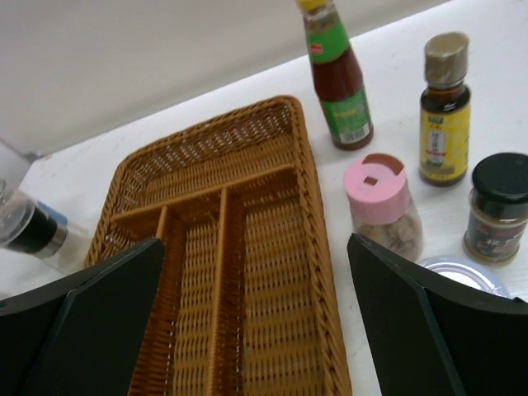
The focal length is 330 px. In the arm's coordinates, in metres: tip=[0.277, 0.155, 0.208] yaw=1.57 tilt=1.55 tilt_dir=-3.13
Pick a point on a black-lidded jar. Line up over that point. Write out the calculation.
Black-lidded jar: at (495, 207)
Going straight down, the gripper lands at: (331, 324)
Gap right in the picture ≈ 0.125 m
Gap up in the picture ≈ 0.049 m
Picture right, in the arm's axes = (cos(yaw), sin(yaw)) = (cos(1.57), sin(1.57)) = (0.001, 1.000)
Picture up, in the arm's axes = (-sin(yaw), cos(yaw)) = (-1.000, 0.001)
Move = gap right × picture right + gap up × picture up = 0.125 × (0.001, 1.000) + 0.049 × (-1.000, 0.001) = (-0.049, 0.125) m
Goal = tip + move = (0.277, 0.155) + (-0.049, 0.125) = (0.228, 0.280) m
Length of the move = √((-0.049)² + 0.125²) = 0.134 m
Lined up before moving (within 0.02 m)? 0.134 ≥ 0.02, so no
